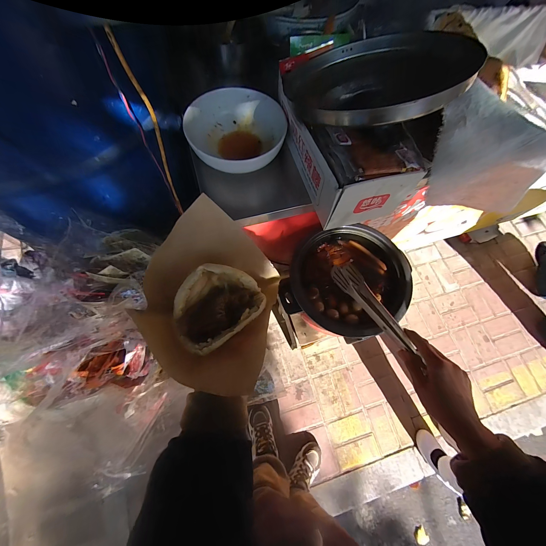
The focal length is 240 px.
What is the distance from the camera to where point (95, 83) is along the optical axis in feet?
1.104

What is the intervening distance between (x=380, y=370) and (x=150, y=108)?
4.217 ft

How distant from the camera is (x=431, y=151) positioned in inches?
20.89

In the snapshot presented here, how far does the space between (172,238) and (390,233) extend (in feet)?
3.145

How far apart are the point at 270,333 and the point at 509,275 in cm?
143.7

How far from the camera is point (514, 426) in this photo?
1.136 meters

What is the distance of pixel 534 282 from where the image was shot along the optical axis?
1.350 m

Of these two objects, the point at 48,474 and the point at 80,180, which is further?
the point at 48,474

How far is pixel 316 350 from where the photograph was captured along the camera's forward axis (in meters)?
1.183

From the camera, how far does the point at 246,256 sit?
1.237 feet

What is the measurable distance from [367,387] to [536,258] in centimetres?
126.5

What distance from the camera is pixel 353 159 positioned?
380 millimetres

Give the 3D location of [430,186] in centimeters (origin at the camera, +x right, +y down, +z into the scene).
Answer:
(36.2, -19.9, 56.1)

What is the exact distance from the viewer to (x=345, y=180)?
38.0cm

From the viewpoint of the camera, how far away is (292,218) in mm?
667

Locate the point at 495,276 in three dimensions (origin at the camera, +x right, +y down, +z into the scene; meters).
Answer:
(1.289, 0.023, 1.418)

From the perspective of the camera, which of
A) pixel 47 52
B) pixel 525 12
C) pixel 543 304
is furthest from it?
pixel 543 304

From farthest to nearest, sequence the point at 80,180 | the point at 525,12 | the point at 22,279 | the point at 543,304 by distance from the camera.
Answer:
the point at 543,304
the point at 525,12
the point at 22,279
the point at 80,180

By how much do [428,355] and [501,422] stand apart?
1250 millimetres

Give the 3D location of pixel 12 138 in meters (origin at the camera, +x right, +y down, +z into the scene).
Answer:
(-0.357, -0.184, 0.335)

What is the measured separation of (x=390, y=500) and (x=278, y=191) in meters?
1.483

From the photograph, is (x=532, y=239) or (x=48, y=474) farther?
(x=532, y=239)

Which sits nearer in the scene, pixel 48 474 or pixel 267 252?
pixel 267 252
